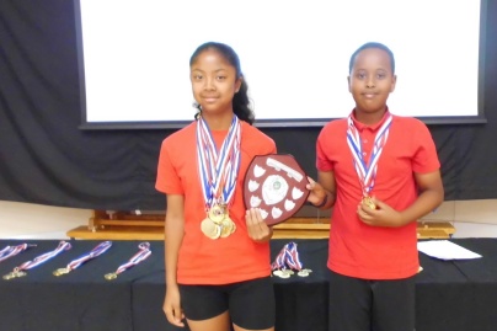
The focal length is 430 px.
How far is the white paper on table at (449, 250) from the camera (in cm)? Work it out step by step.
Endpoints: (417, 242), (481, 257)
Actual size ≈ 33.1 cm
Size in pixels = √((481 − 417)² + (257 − 242)²) = 66 px
Distance = focal length × actual size ÷ size in pixels = 430 × 33.1 ÷ 66 = 215.7 cm
